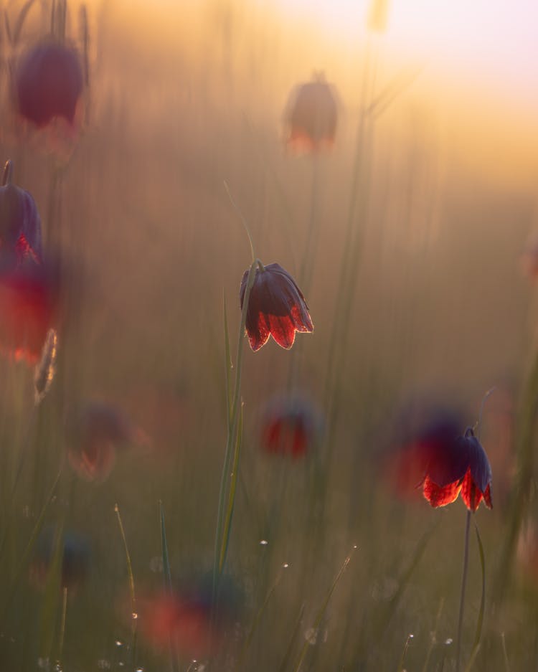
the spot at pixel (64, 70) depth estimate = 69.4 centimetres
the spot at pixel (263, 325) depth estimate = 57.9 centimetres
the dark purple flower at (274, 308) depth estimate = 57.3 centimetres
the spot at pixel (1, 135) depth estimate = 63.9 centimetres
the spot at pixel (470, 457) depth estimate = 56.8 centimetres
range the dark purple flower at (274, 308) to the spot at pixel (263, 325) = 1.1 centimetres
